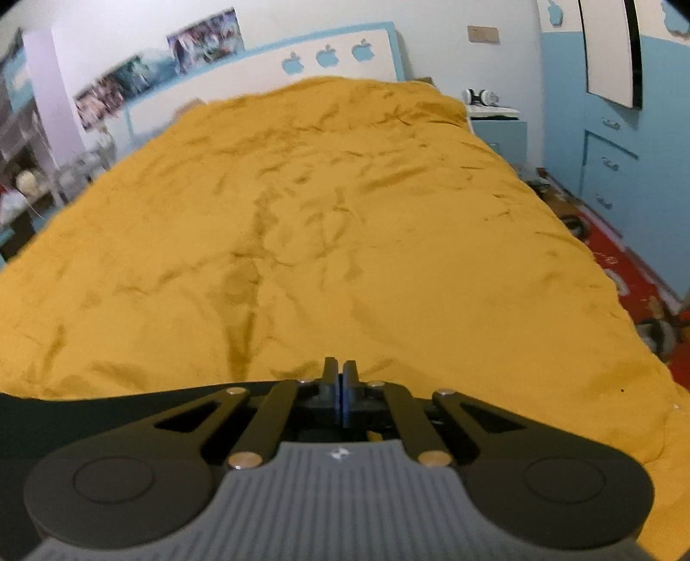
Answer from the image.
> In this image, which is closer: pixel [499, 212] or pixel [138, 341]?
Pixel [138, 341].
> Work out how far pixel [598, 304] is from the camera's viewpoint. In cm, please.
Looks like 22.7 centimeters.
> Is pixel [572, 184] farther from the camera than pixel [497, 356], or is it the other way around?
The farther one is pixel [572, 184].
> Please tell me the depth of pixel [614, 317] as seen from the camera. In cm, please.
It's roughly 21.1 centimeters from the lens.
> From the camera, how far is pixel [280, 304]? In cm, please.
30.7 centimeters from the camera.
